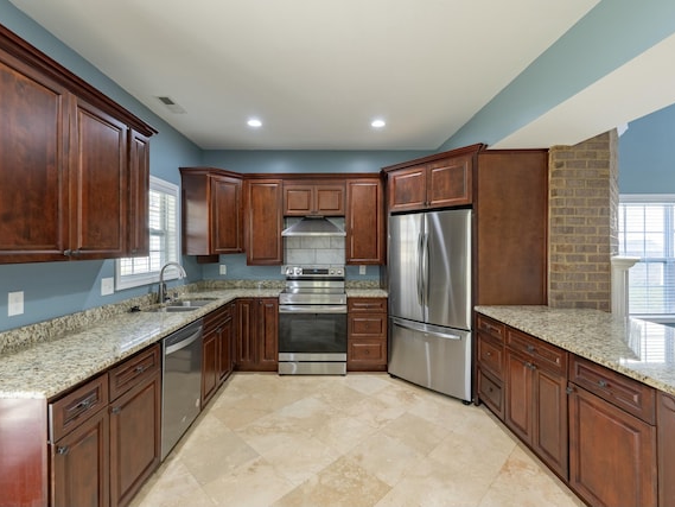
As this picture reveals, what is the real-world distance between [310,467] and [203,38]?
295 centimetres

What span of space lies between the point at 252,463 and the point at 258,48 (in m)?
2.88

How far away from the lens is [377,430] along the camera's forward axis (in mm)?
2515

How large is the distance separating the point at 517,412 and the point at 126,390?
2709 mm

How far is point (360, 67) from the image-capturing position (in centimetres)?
224

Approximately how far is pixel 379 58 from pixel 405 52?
0.18 m

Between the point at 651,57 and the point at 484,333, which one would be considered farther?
the point at 484,333

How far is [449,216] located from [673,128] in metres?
3.87

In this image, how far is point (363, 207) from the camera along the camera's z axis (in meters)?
3.93

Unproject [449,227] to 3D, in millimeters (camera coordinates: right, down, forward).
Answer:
(1109, -259, 3015)

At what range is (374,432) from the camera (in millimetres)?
2481

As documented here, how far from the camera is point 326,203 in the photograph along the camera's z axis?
3951mm

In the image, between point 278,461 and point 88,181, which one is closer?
point 88,181

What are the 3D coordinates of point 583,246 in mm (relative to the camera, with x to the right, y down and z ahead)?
(2215, -63, 2764)

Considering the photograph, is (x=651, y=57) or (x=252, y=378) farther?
(x=252, y=378)

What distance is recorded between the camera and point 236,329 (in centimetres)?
359

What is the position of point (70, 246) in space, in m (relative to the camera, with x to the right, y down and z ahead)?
(-1.46, -0.04, 1.60)

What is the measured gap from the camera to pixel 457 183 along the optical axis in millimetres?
2998

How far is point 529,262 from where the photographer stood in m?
2.88

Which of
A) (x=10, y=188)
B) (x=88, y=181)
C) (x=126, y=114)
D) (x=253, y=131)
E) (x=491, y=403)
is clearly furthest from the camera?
(x=253, y=131)

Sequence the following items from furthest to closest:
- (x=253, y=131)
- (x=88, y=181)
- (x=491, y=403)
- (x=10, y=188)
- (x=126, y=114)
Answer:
(x=253, y=131) > (x=491, y=403) > (x=126, y=114) > (x=88, y=181) > (x=10, y=188)

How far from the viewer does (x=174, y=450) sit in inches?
87.0

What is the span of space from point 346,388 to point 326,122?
2911 mm
